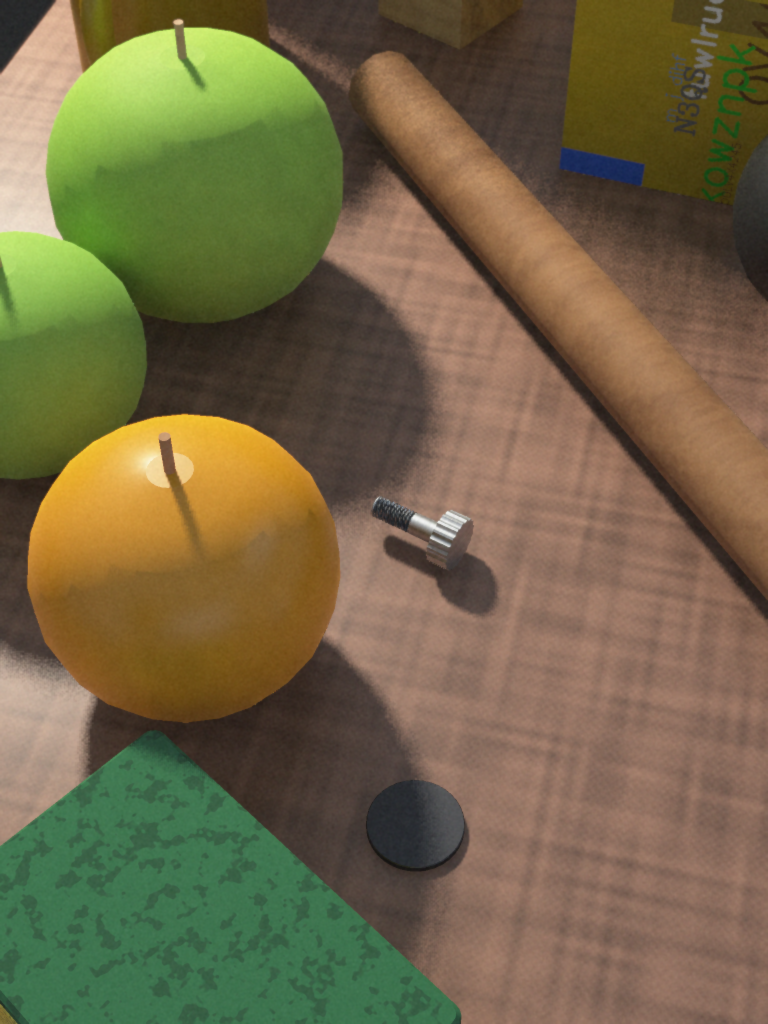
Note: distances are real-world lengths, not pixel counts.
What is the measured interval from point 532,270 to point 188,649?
17.3 cm

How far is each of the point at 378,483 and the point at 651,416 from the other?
74 millimetres

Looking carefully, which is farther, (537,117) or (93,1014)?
(537,117)

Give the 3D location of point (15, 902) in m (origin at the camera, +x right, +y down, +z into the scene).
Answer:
(-0.070, 0.074, 0.278)

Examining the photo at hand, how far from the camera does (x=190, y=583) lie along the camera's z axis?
30.0cm

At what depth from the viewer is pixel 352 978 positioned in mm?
268

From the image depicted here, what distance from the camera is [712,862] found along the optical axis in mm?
320

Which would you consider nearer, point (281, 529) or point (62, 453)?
point (281, 529)

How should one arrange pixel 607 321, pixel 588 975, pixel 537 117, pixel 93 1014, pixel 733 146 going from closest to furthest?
pixel 93 1014 < pixel 588 975 < pixel 607 321 < pixel 733 146 < pixel 537 117

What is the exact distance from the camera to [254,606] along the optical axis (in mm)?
305

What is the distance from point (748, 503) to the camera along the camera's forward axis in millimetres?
358

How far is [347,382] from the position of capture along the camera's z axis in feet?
1.38

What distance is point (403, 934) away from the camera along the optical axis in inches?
12.18

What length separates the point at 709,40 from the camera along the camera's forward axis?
1.427ft

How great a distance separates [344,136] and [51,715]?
0.24m

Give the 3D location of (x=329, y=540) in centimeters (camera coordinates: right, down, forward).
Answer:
(-1.2, 0.6, 32.4)

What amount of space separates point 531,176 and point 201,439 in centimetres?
21.2
